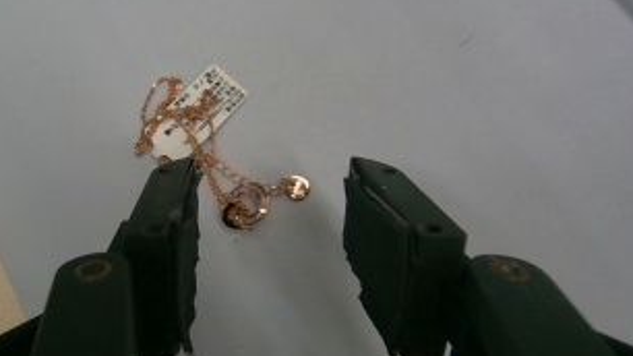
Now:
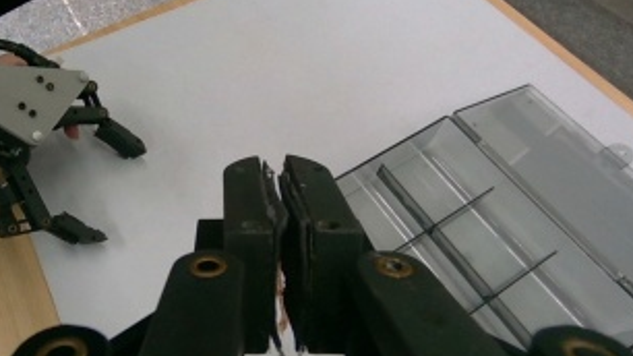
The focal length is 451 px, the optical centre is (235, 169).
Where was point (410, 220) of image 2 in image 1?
out of view
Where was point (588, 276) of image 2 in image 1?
out of view
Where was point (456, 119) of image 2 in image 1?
out of view
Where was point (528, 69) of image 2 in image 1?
out of view
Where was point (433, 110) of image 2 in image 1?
out of view
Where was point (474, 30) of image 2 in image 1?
out of view
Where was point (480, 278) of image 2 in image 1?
out of view
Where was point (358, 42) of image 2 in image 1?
out of view
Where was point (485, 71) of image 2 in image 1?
out of view
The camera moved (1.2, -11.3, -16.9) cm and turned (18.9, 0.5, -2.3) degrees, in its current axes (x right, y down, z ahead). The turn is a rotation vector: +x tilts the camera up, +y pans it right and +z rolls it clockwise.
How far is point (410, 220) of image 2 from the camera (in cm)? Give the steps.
In image 1: out of view, so can't triangulate
Depth ≈ 34.7 cm
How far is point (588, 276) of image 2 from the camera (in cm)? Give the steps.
In image 1: out of view, so can't triangulate
Depth ≈ 31.7 cm
